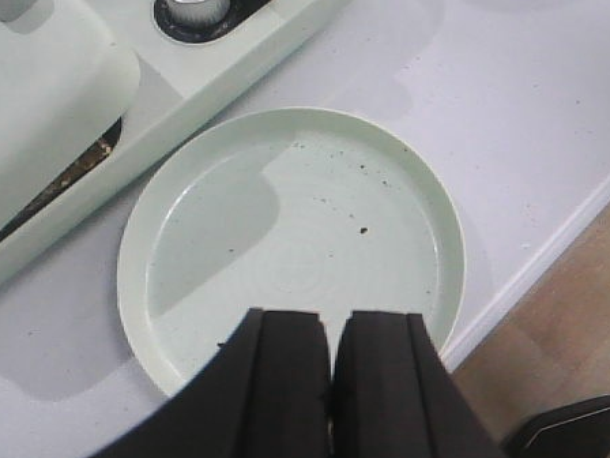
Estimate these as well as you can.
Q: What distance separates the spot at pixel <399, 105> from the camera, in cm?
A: Somewhere near 40.8 cm.
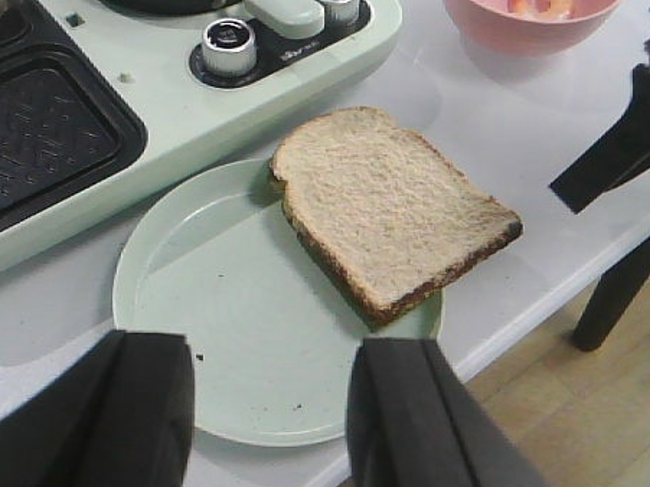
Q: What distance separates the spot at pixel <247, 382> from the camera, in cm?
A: Somewhere near 38.1 cm.
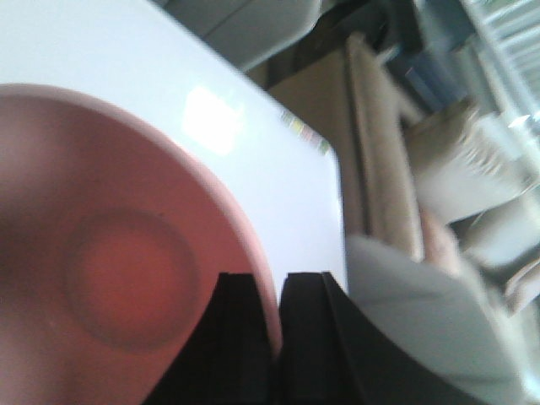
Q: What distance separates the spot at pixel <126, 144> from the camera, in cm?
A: Somewhere near 13.9 cm.
